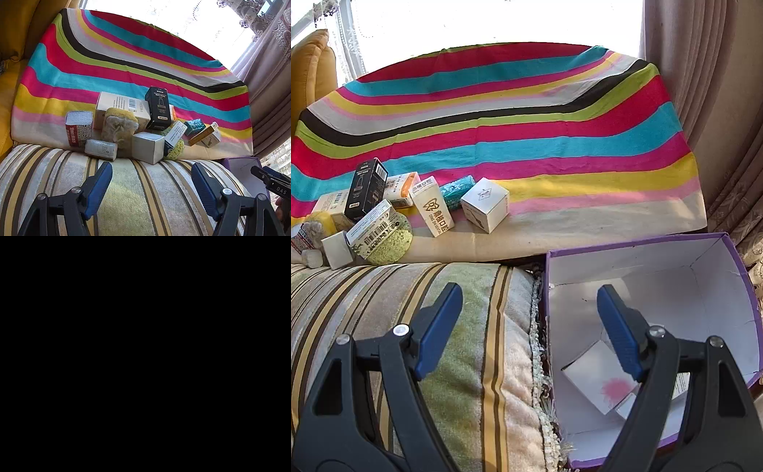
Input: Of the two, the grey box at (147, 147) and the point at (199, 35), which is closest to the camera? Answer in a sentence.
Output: The closer one is the grey box at (147, 147).
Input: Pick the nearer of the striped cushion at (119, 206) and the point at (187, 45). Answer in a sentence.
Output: That's the striped cushion at (119, 206).
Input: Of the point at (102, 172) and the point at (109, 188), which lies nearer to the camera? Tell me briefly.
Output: Closer: the point at (102, 172)
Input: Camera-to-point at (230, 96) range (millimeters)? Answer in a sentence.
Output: Its depth is about 554 mm.
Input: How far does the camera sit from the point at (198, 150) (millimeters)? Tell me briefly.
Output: 304 mm.
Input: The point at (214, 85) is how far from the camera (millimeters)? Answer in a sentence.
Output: It's roughly 601 mm from the lens.
